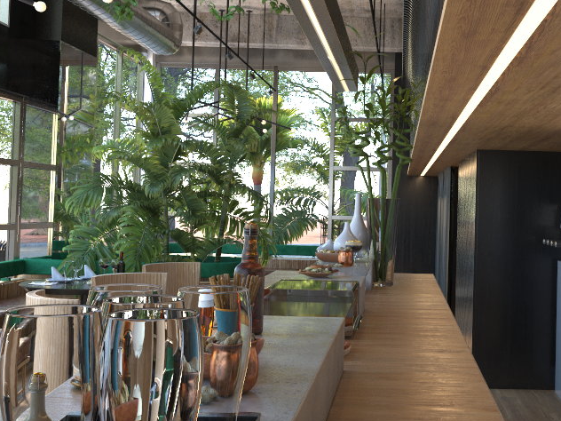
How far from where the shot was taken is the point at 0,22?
8539 mm

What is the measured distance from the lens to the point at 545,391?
253 inches

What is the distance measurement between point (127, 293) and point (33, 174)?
340 inches

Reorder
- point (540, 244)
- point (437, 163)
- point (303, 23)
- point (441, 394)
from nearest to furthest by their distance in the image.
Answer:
point (441, 394) < point (303, 23) < point (540, 244) < point (437, 163)

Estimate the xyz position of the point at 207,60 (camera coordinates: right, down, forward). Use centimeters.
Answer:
(-119, -247, 1329)

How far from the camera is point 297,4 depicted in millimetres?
3124

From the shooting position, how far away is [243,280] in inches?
71.0

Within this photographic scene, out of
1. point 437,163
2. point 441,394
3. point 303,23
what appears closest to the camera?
point 441,394

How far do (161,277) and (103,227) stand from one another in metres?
4.66

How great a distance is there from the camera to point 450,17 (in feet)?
6.60

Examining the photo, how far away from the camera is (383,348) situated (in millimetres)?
2633

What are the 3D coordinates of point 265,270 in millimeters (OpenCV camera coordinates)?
(-209, 933, 12597)

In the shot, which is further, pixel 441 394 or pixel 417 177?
pixel 417 177

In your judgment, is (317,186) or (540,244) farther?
(317,186)

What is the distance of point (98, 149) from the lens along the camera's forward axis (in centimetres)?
1037

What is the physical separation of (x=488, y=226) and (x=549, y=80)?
3.76m

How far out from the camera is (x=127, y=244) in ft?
28.5

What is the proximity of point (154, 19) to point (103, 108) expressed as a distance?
6.73 feet

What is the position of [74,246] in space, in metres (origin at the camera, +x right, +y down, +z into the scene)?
(-2.19, 0.38, 9.06)

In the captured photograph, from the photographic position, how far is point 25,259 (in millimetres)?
9224

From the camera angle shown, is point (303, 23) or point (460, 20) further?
point (303, 23)

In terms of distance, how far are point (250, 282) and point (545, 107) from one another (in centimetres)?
240

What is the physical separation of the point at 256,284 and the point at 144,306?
0.92 m
